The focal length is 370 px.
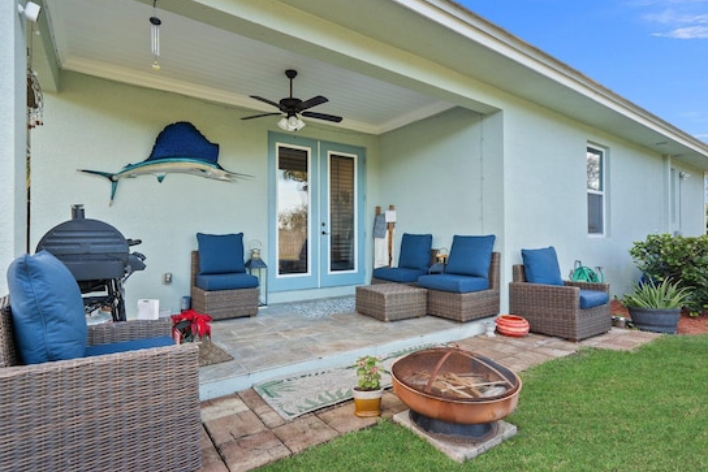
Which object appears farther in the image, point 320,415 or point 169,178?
point 169,178

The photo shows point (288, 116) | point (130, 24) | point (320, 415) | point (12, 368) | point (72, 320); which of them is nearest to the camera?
point (12, 368)

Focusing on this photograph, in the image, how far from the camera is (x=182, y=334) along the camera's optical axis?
3.13 meters

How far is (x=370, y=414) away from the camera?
2471 millimetres

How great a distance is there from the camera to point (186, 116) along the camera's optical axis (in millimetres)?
4974

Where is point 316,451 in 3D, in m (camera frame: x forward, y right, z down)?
(2.08, -0.20, 1.18)

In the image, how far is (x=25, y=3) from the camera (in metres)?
2.24

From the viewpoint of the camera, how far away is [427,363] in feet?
8.16

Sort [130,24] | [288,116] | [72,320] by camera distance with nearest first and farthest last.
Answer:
[72,320], [130,24], [288,116]

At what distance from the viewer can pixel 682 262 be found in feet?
18.8

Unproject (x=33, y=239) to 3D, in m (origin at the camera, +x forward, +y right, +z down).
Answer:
(4.21, -3.71, 0.04)

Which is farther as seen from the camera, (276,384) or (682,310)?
(682,310)

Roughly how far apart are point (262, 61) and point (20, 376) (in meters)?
3.78

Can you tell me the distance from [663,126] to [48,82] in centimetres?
910

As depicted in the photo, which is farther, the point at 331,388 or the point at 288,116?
the point at 288,116

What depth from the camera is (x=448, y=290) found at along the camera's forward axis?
463cm

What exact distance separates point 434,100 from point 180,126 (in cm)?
366

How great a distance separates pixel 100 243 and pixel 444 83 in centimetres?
377

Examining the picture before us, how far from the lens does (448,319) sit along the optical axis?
4681mm

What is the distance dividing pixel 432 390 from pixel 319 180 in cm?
451

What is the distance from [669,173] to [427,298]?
24.0 feet

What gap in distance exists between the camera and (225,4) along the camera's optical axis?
2.68 meters

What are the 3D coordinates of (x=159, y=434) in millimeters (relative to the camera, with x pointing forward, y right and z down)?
(1768, -917, 934)
